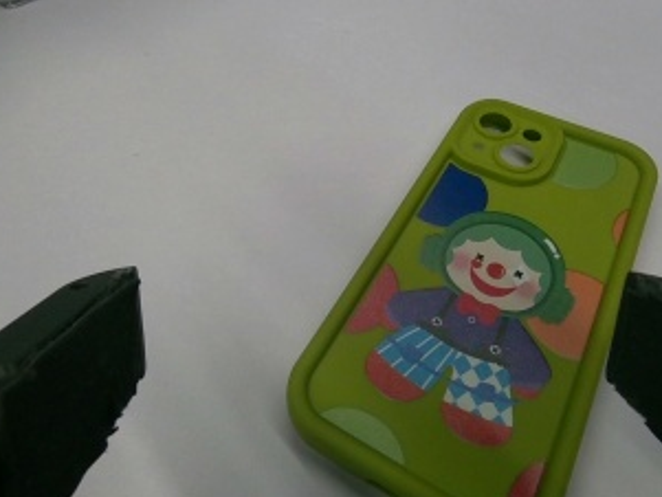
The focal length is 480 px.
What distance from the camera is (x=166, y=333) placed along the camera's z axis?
0.517 ft

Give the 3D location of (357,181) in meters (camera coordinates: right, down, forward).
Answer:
(0.011, -0.027, 0.190)

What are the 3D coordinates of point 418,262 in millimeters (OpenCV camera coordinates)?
(29, 5, 156)

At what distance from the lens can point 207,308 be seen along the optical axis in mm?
162

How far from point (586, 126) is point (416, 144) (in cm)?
7.3

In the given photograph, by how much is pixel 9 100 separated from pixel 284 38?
0.139 m

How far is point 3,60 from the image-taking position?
0.249 metres

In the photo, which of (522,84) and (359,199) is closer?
(359,199)

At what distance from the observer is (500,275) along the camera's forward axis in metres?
0.152

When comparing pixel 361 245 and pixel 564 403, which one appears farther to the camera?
pixel 361 245

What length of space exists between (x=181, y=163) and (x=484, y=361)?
0.142 m

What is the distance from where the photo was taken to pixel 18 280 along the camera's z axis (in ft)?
0.566

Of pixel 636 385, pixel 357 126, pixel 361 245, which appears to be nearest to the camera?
pixel 636 385

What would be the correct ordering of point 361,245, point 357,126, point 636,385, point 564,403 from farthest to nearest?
1. point 357,126
2. point 361,245
3. point 564,403
4. point 636,385

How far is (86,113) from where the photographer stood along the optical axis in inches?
8.72

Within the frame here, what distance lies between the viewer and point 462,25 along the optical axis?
9.74 inches

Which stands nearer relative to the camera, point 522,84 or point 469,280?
point 469,280

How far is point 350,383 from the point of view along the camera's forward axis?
13.5cm

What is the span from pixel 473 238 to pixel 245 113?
0.118 m

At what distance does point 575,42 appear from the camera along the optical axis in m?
0.235

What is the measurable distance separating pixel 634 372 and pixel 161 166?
0.179 metres

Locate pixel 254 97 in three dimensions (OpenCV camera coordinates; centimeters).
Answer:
(-3.6, -7.0, 22.1)

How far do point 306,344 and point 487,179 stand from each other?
0.088 metres
